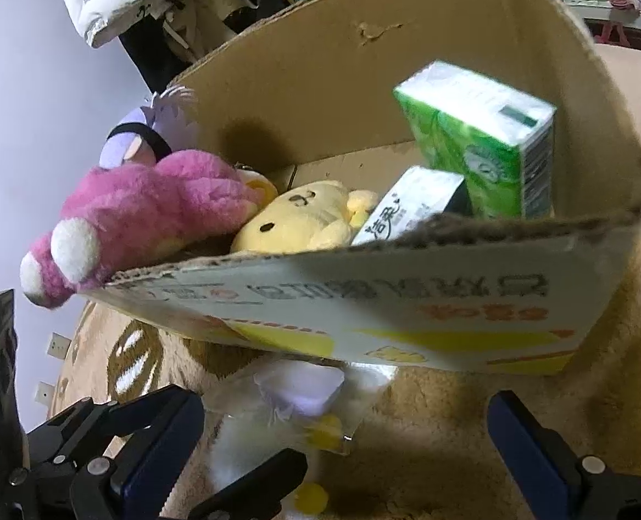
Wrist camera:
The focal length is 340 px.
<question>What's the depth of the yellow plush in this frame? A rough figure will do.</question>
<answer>That's 0.14 m.</answer>
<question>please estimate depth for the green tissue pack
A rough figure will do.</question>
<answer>It's 0.08 m away.</answer>
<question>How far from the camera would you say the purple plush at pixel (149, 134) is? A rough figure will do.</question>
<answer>The purple plush at pixel (149, 134) sits about 0.15 m away.</answer>
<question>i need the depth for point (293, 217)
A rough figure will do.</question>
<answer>Depth: 0.14 m.</answer>
